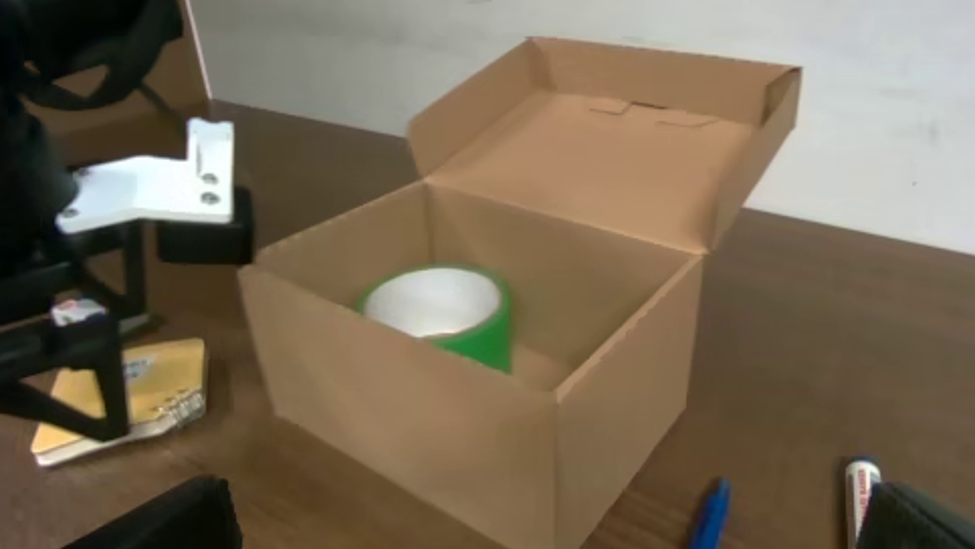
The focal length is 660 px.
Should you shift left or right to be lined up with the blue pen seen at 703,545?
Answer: Right.
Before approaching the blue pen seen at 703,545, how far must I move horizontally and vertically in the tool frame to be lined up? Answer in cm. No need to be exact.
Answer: 7 cm right and 16 cm down.
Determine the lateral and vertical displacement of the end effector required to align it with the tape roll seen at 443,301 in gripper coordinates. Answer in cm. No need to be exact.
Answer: 6 cm left and 10 cm down.
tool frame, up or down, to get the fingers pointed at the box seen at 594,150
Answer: Down.
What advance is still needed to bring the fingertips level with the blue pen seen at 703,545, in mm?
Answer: 140 mm.
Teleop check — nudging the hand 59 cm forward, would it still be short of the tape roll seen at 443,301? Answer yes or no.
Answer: No.
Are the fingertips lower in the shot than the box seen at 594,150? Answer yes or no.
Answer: Yes.
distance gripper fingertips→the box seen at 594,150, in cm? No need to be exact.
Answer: 34 cm.
